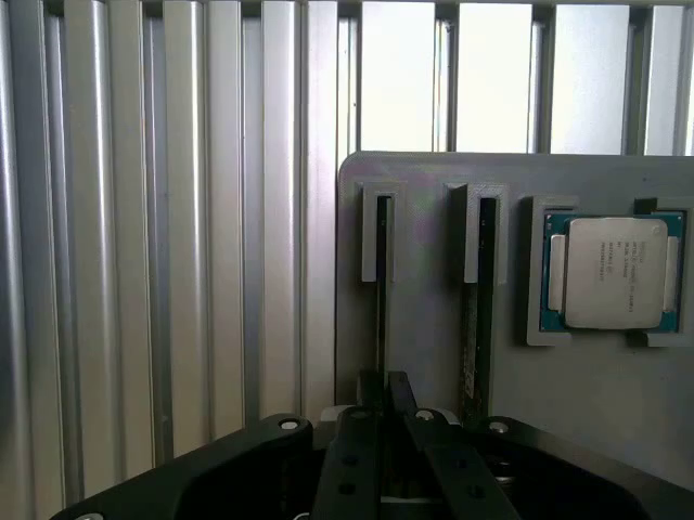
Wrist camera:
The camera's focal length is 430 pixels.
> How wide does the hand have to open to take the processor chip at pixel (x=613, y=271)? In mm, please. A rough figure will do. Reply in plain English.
For the processor chip at pixel (x=613, y=271), the width is 38 mm.
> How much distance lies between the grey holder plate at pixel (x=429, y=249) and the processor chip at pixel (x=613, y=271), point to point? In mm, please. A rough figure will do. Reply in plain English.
distance from the grey holder plate at pixel (x=429, y=249) to the processor chip at pixel (x=613, y=271) is roughly 68 mm
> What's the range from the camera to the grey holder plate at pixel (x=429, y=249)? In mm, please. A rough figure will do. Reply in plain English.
In this image, the depth of the grey holder plate at pixel (x=429, y=249) is roughly 171 mm.
